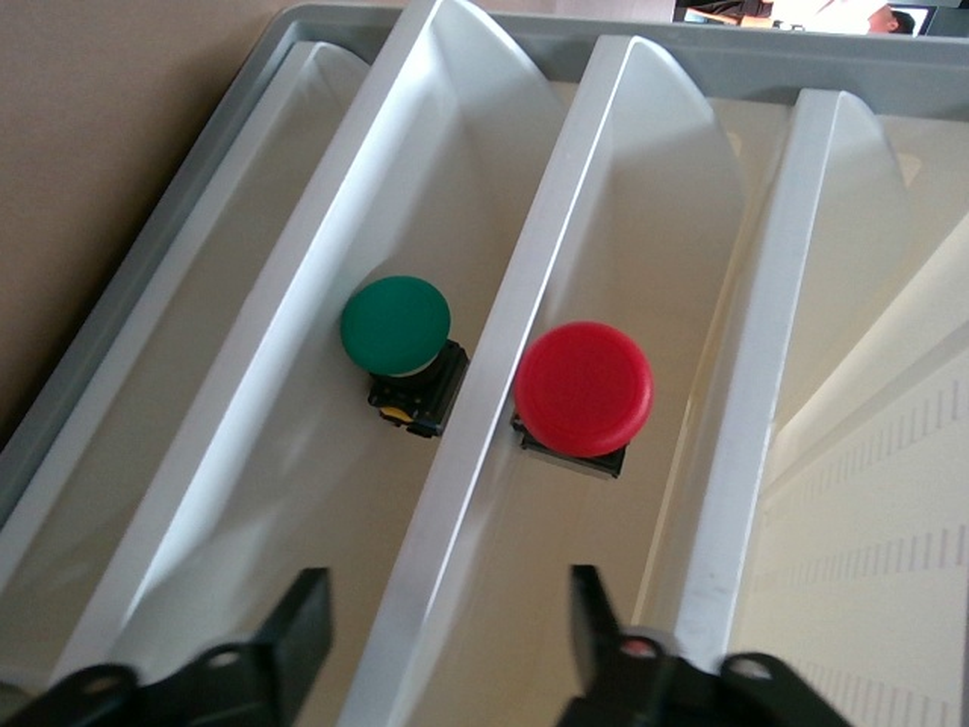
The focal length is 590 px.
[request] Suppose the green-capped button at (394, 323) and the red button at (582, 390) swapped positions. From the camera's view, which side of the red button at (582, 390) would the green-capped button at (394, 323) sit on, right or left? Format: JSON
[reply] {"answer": "right"}
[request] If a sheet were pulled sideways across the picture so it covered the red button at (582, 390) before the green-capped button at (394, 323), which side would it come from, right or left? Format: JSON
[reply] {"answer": "right"}
